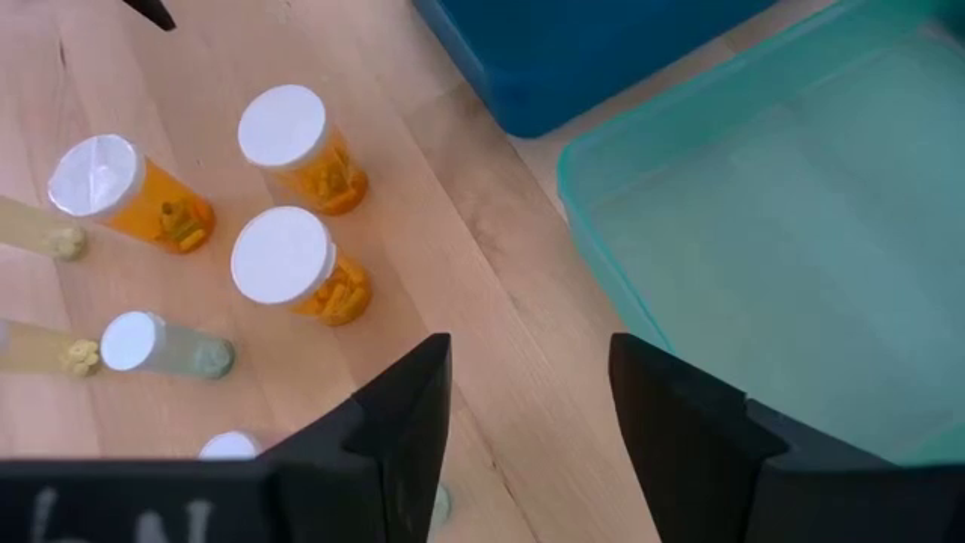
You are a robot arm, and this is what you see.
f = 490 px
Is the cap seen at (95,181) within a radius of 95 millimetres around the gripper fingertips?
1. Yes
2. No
2. No
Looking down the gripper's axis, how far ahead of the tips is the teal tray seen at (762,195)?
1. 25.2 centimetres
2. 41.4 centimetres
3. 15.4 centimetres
3. 15.4 centimetres
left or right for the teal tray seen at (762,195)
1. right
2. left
1. right
